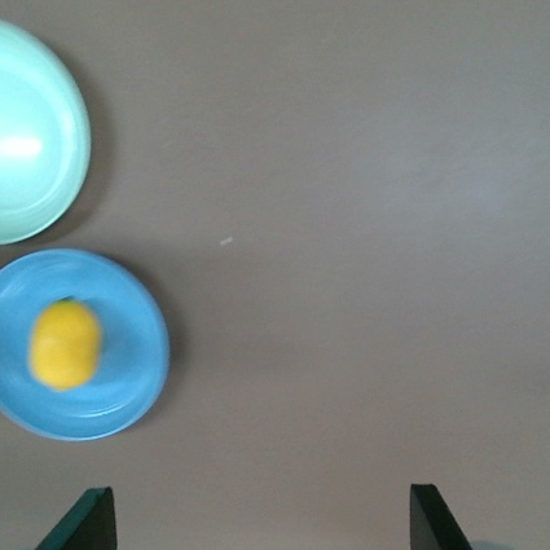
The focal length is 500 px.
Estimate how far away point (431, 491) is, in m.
0.14
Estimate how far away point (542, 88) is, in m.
0.46
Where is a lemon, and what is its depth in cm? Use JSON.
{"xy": [66, 335], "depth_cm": 46.2}
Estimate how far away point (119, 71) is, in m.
0.46
